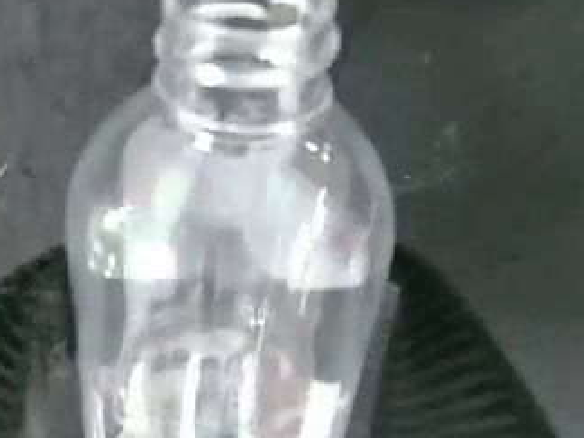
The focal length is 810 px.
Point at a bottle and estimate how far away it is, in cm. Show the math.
Location: (231, 206)
Opposite edges: (71, 283), (384, 283)
Size in pixels = 384 − 71 = 313 px
True size ≈ 4.6 cm
Distance = focal length × true size / size in pixels = 810 × 4.6 / 313 = 11.9 cm
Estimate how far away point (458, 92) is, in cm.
11.0
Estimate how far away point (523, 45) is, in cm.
10.4
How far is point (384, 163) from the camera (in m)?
0.12
